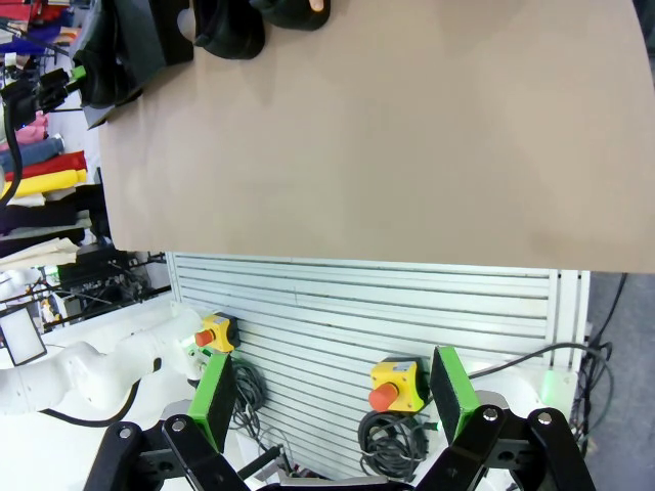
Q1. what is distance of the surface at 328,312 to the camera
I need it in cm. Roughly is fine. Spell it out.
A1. seventy-one centimetres

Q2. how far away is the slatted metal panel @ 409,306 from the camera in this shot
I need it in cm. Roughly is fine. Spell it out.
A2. fifty-nine centimetres

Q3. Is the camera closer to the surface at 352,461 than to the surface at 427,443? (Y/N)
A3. N

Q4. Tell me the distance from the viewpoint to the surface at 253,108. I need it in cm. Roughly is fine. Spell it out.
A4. fifty-two centimetres

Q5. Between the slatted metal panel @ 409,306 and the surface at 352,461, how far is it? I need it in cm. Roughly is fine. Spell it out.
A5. forty-four centimetres

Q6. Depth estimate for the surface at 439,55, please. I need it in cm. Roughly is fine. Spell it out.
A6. thirty-four centimetres

